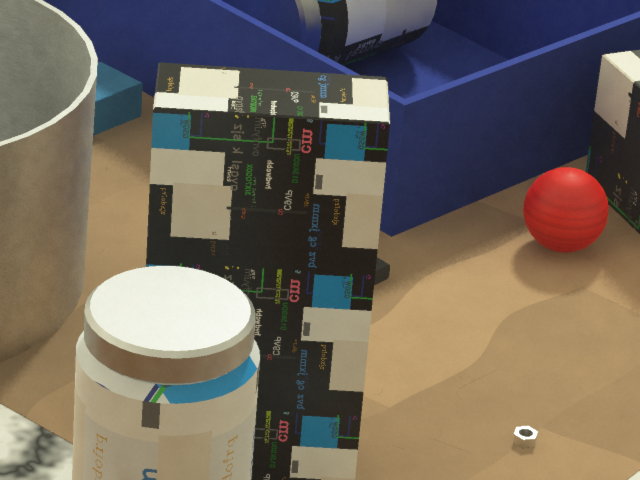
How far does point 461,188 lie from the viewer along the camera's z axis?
1.326 meters

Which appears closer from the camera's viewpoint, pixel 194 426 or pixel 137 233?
pixel 194 426

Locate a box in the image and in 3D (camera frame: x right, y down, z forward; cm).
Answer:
[281, 236], at (-1.6, -0.1, 104.2)

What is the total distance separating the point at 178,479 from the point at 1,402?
209mm

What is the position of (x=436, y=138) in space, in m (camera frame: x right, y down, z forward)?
(0.059, -0.051, 1.293)

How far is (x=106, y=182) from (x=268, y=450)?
0.906ft

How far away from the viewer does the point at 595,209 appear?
1.278 m

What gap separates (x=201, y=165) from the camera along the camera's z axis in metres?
1.026

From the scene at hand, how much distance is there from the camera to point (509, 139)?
1.337 m

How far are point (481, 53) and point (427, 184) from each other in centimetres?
20.3

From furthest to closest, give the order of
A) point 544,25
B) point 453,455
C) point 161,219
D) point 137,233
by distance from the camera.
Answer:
1. point 544,25
2. point 137,233
3. point 453,455
4. point 161,219

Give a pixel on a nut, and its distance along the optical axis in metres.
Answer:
(525, 437), 1.145 metres

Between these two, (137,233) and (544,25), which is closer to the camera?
(137,233)

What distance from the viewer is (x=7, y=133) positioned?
1.287 m

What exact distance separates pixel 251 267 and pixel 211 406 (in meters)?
0.114

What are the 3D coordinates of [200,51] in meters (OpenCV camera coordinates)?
(-0.064, -0.101, 1.371)

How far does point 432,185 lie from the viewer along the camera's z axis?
1307mm

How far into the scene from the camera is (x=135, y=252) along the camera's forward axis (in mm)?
1269

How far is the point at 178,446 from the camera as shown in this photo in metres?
0.952
